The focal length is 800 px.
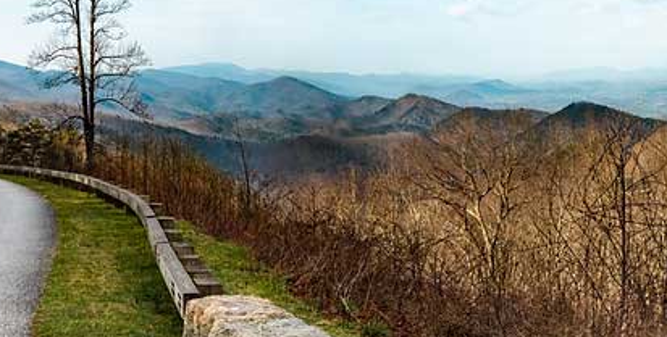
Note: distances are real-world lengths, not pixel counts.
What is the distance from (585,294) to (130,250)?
28.7 ft

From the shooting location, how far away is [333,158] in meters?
32.0

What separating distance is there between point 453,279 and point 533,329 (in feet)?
7.09

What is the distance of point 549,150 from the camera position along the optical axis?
12.1 metres

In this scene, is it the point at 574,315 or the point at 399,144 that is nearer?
the point at 574,315

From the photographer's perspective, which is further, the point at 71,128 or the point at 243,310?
the point at 71,128

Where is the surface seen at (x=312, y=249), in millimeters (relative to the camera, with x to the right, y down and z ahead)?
(-286, 1105, 11005)

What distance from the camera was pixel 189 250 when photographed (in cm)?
1066

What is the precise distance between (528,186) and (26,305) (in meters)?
7.62

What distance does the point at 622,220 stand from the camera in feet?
20.2

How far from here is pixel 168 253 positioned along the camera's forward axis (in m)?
10.1

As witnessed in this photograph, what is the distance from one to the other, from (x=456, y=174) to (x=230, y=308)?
5.46 meters

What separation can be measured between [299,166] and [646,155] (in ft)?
46.1

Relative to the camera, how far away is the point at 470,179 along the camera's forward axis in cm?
1047

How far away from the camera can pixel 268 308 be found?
7.38m

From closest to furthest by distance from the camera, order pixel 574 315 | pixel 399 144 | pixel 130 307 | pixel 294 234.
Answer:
pixel 574 315, pixel 130 307, pixel 294 234, pixel 399 144

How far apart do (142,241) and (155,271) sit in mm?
3146

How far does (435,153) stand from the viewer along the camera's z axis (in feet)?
45.0

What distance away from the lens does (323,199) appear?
14092 mm

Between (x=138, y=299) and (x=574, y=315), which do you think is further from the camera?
(x=138, y=299)

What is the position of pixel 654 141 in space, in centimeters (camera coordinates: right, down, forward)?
(362, -31, 896)

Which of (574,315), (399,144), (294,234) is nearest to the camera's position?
(574,315)

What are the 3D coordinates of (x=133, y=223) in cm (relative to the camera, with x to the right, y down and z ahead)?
(-440, 120, 1758)
